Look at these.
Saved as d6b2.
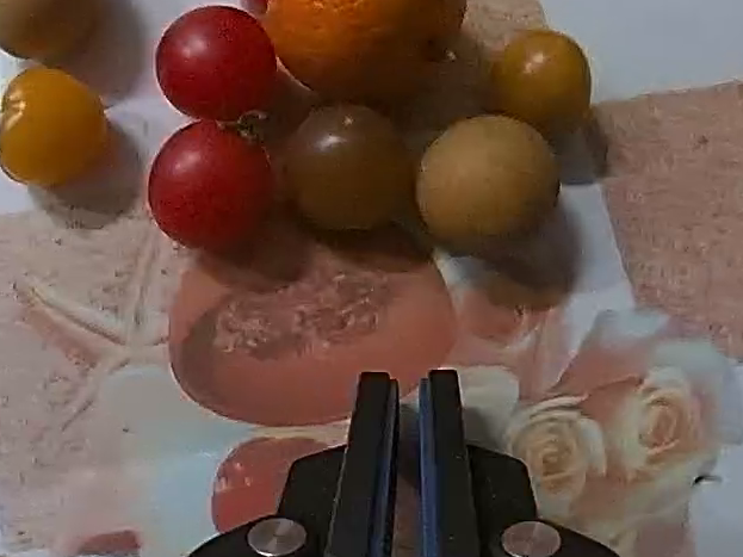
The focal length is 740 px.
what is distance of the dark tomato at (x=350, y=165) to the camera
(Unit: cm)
12.4 cm
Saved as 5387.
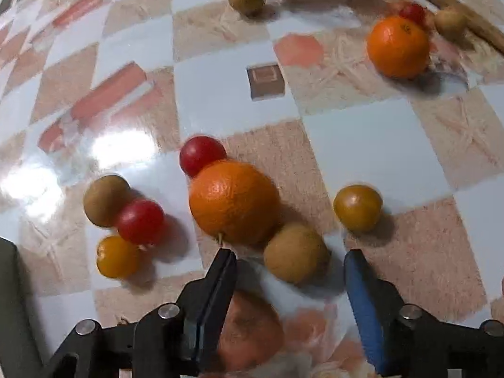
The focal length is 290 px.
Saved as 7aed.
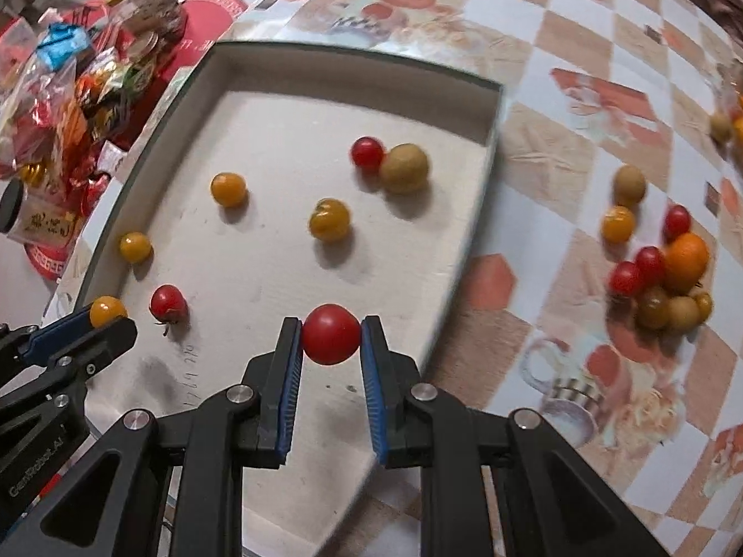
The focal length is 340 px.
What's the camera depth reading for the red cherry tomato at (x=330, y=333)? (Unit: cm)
10.9 cm
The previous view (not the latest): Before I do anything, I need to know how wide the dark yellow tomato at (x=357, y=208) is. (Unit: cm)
2.2 cm
